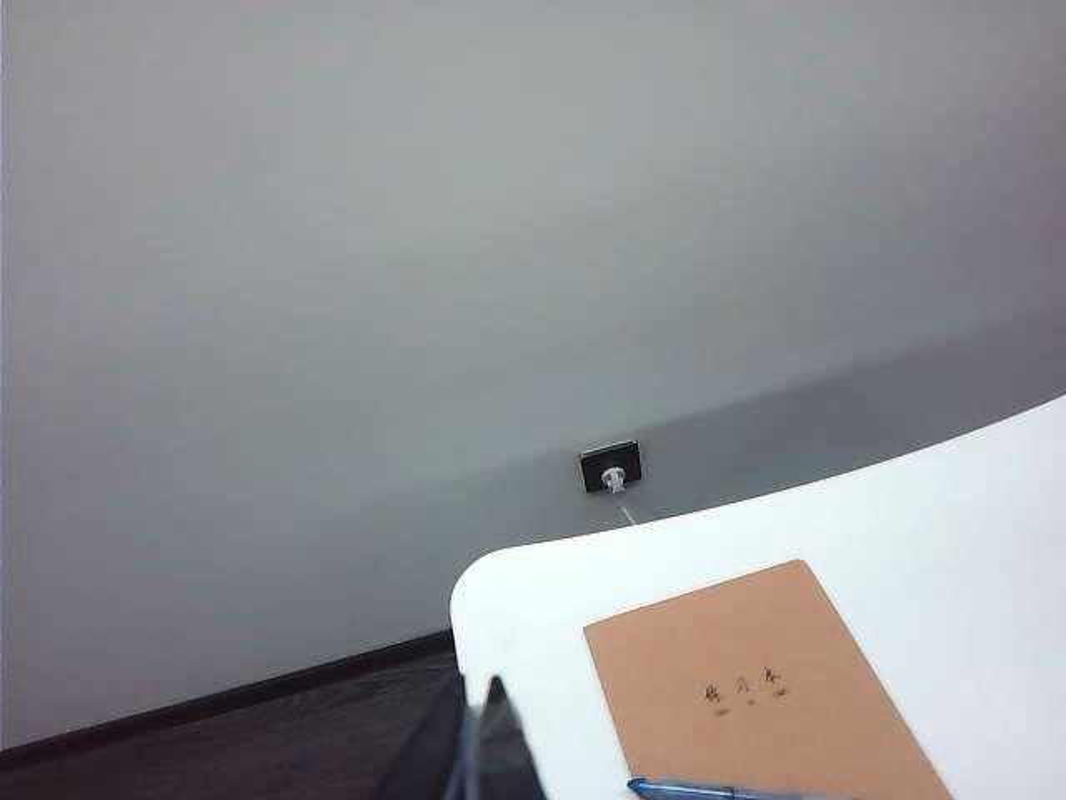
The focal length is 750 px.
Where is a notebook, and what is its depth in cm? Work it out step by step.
Pixel: (738, 682)
Edges: (625, 756), (876, 678)
Span in the image = sqrt((876 - 625)^2 + (756 - 678)^2) = 263 px
True span ≈ 18.0 cm
Distance = focal length * true span / span in the image = 750 * 18.0 / 263 = 51.3 cm
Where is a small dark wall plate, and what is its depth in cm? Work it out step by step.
Pixel: (623, 454)
Edges: (581, 473), (638, 460)
Span in the image = sqrt((638 - 581)^2 + (473 - 460)^2) = 58 px
True span ≈ 8.6 cm
Distance = focal length * true span / span in the image = 750 * 8.6 / 58 = 111.2 cm
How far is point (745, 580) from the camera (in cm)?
58.8
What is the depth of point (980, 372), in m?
1.133
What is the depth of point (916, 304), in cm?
102.1
